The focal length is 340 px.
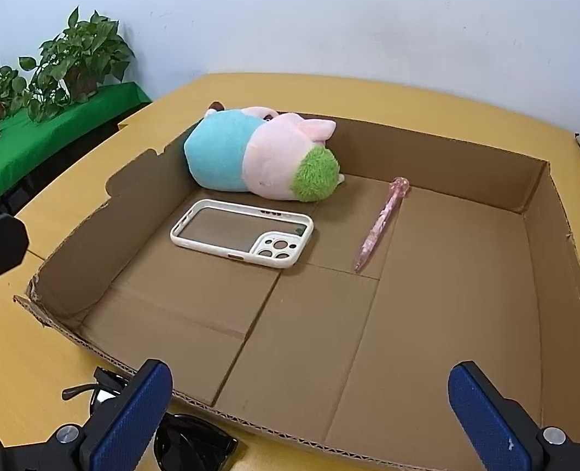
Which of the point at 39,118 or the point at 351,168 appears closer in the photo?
the point at 351,168

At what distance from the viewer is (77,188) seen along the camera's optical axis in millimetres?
512

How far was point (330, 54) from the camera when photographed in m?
0.825

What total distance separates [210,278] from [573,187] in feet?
1.964

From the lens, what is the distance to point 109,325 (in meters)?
0.288

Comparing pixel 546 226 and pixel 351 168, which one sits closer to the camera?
pixel 546 226

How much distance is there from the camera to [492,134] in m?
0.575

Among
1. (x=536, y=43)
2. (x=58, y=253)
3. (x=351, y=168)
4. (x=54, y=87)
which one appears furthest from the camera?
(x=54, y=87)

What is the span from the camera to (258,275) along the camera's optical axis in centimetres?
32.1

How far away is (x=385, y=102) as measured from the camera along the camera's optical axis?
0.688 metres

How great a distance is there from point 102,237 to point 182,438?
216mm

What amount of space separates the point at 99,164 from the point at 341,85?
594 mm

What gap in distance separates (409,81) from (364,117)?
0.299 m

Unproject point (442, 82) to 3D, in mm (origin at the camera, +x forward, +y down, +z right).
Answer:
(746, -406, 385)

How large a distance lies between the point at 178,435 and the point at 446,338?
231 mm

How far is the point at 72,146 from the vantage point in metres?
0.995

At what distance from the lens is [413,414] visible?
210 millimetres

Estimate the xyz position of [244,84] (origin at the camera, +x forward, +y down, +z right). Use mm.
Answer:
(848, -411, -125)

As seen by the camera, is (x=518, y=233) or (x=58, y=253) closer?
(x=58, y=253)

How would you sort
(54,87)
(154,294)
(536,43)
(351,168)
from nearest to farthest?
(154,294)
(351,168)
(536,43)
(54,87)

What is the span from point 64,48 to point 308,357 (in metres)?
1.296

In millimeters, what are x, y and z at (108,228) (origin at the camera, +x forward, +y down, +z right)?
(320, -10, -191)

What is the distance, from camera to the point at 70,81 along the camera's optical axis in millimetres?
954
